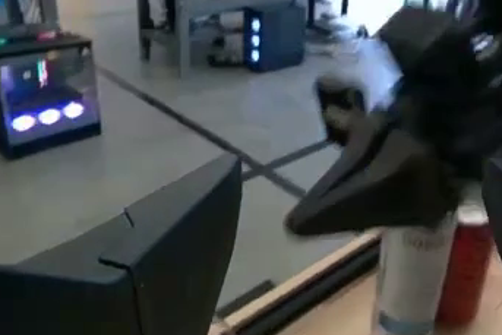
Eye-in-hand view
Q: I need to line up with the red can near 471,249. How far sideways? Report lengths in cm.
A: right 12.3 cm
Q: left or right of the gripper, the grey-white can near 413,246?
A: right
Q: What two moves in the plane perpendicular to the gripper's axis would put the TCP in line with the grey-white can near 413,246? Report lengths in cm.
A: right 6.1 cm, down 18.1 cm
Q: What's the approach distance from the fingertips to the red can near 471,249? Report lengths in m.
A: ~0.256 m
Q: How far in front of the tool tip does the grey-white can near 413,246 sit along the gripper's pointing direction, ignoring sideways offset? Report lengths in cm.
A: ~21.4 cm
